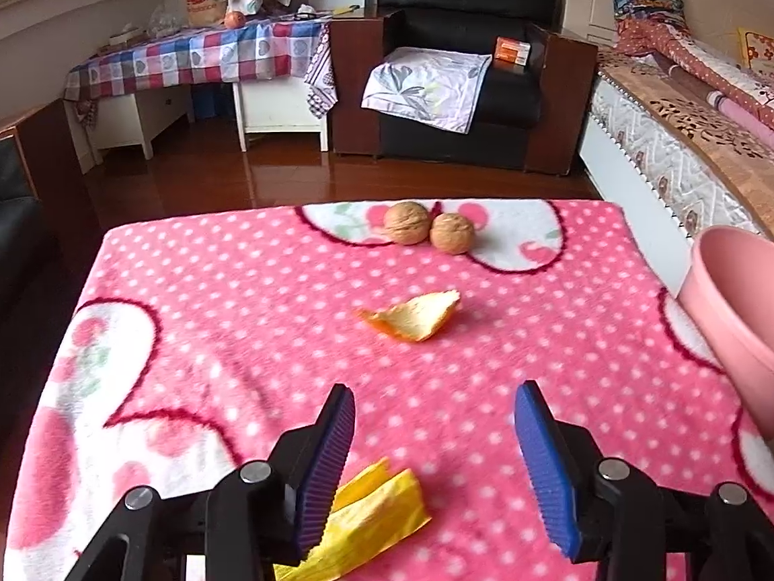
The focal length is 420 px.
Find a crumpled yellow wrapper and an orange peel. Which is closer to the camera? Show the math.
Crumpled yellow wrapper: at (368, 526), depth ≈ 16.5 cm
Orange peel: at (411, 316), depth ≈ 28.3 cm
Depths: 16.5 < 28.3
Closer to the camera: crumpled yellow wrapper
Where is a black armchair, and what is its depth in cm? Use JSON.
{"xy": [514, 95], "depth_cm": 129.5}
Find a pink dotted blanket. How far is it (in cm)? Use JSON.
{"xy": [226, 318], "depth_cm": 27.0}
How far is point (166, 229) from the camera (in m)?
0.322
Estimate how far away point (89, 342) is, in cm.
23.1
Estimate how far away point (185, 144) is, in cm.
161.4
